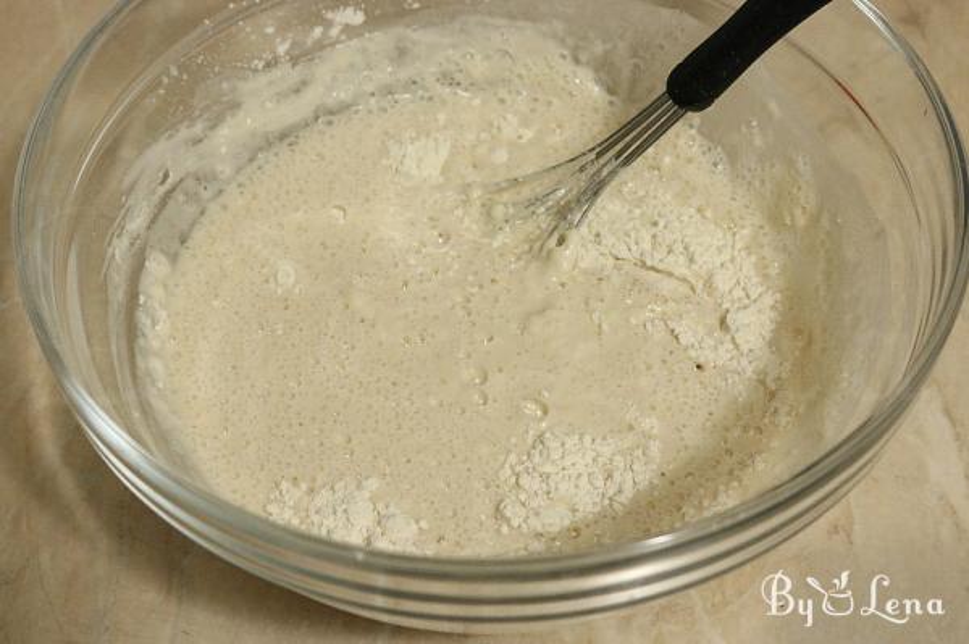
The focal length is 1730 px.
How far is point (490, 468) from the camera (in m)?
0.475
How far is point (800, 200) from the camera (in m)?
0.525
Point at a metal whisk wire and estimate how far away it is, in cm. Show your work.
Position in the image: (585, 171)
Edges: (511, 217), (685, 110)
Size in the image = √((685 − 511)² + (217 − 110)²) = 204 px
Actual size ≈ 6.3 cm
Depth = focal length × actual size / size in the image = 1730 × 6.3 / 204 = 53.4 cm
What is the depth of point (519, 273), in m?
0.519
